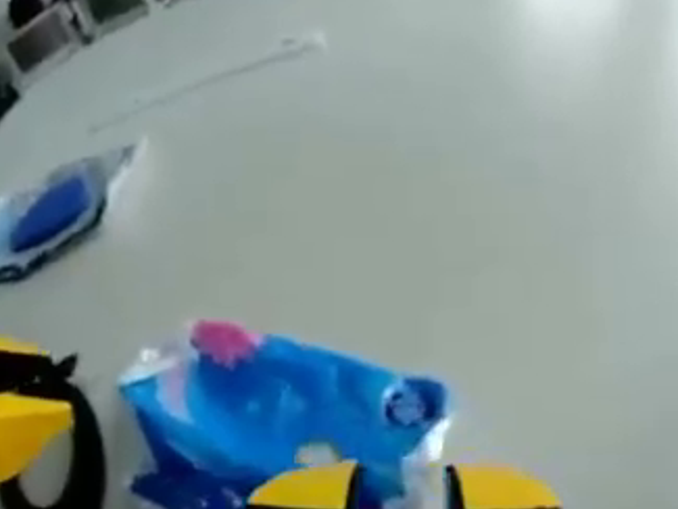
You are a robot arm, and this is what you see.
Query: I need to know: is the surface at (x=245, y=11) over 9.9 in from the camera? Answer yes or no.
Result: yes
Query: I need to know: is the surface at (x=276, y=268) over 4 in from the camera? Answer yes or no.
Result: yes
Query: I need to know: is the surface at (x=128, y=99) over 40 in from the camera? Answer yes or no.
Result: no
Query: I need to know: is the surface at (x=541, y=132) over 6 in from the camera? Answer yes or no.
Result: yes
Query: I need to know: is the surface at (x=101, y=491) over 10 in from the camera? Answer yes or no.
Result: no
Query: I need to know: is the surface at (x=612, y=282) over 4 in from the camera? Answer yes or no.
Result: yes
